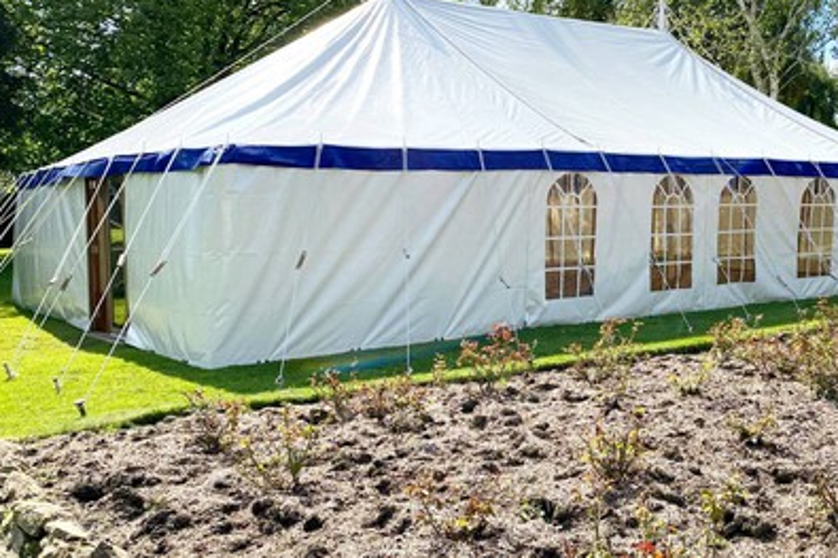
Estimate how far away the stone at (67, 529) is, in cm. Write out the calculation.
Edges: (44, 527), (89, 534)
Actual size ≈ 15.3 cm
Size in pixels = √((89 − 44)² + (534 − 527)²) = 46 px
Focal length ≈ 900 px
Distance from the camera = focal length × actual size / size in pixels = 900 × 15.3 / 46 = 299.3 cm
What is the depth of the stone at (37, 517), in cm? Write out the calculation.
Edges: (13, 513), (61, 513)
Actual size ≈ 16.7 cm
Size in pixels = 61 − 13 = 48 px
Distance from the camera = focal length × actual size / size in pixels = 900 × 16.7 / 48 = 313.1 cm
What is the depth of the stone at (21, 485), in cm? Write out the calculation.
Edges: (3, 486), (40, 486)
Actual size ≈ 14.7 cm
Size in pixels = 40 − 3 = 37 px
Distance from the camera = focal length × actual size / size in pixels = 900 × 14.7 / 37 = 357.6 cm
